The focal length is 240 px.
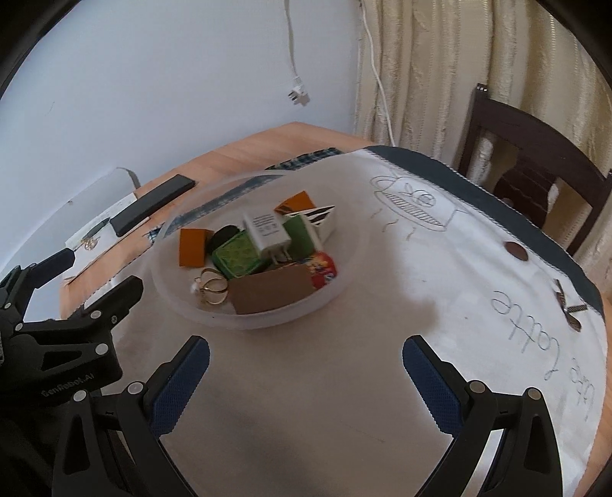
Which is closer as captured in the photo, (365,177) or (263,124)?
(365,177)

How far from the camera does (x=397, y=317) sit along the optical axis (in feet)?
0.631

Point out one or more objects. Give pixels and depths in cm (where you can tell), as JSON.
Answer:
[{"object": "orange box", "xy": [192, 246], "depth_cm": 22.9}, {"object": "brown card box", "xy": [269, 294], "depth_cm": 16.6}, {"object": "green box", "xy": [237, 256], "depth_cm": 20.5}, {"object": "red packet", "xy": [323, 271], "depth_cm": 19.2}, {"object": "clear bowl", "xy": [337, 290]}, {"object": "white charger", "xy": [267, 233], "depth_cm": 19.6}]

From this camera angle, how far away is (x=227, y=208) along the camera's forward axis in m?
0.295

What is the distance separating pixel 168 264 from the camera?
23.3 centimetres

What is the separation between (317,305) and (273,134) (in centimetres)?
50.3

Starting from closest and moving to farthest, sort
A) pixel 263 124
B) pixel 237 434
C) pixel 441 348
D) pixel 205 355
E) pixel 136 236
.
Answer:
pixel 205 355 → pixel 237 434 → pixel 441 348 → pixel 136 236 → pixel 263 124

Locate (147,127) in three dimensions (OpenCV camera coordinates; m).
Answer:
(-0.343, -0.301, 0.348)

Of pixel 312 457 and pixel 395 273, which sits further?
pixel 395 273

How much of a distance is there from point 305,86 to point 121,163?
0.531 metres

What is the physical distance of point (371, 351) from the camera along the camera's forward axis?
0.571 feet

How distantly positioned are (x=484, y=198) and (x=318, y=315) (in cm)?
36.5

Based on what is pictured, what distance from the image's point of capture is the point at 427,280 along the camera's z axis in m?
0.217

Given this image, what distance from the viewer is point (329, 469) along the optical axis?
116 millimetres

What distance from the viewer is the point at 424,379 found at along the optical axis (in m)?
0.083

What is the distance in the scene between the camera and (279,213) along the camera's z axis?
28.3cm

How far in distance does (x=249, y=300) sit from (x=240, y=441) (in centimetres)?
10.5

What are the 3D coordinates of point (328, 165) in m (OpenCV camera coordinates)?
(0.033, -0.169, 0.358)
